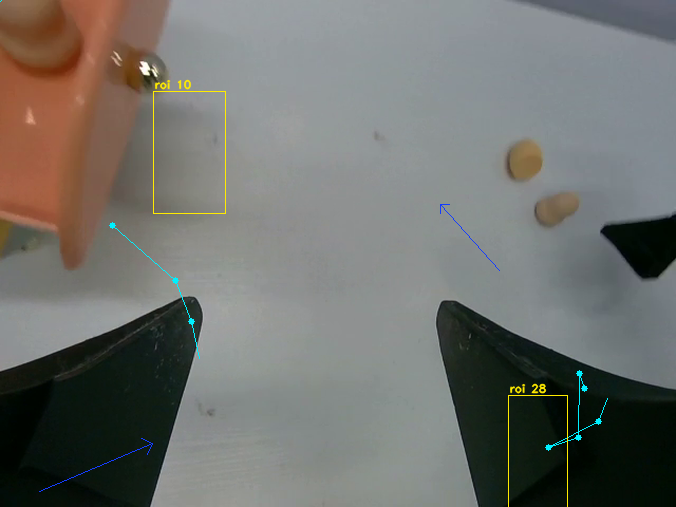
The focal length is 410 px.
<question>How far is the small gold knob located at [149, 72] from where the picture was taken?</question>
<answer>20.9 cm</answer>
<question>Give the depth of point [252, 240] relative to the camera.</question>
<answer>42.5 cm</answer>
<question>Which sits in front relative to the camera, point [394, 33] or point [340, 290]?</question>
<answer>point [340, 290]</answer>
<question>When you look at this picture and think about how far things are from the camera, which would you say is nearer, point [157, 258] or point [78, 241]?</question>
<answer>point [78, 241]</answer>
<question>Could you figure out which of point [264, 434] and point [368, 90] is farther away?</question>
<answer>point [368, 90]</answer>
